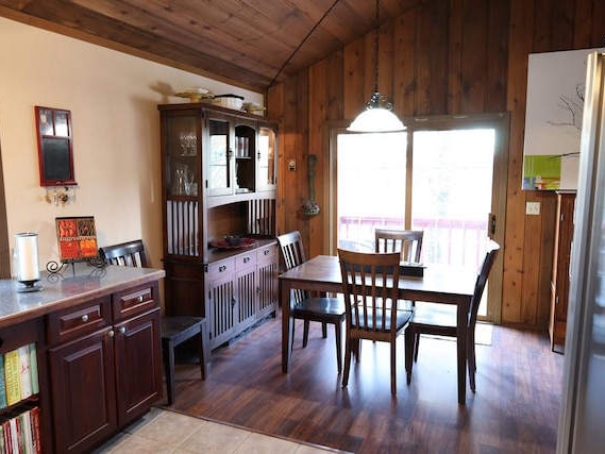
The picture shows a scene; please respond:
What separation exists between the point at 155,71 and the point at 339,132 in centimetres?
209

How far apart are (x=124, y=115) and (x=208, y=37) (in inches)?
36.6

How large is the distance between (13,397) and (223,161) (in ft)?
7.52

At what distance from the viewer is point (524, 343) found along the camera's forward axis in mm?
3998

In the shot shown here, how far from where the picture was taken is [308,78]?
496 centimetres

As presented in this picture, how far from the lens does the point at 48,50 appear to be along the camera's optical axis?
2.72 m

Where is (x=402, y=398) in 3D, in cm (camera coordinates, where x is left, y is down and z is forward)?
(-66, 113, 303)

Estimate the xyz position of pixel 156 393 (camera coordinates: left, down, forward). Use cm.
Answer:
(88, 101, 277)

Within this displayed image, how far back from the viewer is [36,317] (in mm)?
2031

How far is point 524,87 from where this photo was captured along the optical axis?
417 cm

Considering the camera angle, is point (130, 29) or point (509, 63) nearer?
point (130, 29)

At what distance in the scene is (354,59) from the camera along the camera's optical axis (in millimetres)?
4741

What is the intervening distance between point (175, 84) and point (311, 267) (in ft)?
6.06

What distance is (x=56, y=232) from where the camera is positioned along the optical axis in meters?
2.65

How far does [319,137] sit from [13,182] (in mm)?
3116

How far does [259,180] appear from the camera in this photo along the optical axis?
4.41 meters

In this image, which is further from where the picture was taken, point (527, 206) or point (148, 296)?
point (527, 206)

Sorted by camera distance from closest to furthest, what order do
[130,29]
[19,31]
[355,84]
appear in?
[19,31]
[130,29]
[355,84]

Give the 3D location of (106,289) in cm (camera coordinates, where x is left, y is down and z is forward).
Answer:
(101, 32, 236)

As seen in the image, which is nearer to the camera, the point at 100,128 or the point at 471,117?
the point at 100,128

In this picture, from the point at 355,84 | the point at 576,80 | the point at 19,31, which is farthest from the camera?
the point at 355,84

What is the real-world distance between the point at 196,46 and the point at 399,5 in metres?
1.97

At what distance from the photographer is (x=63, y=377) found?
2.17 metres
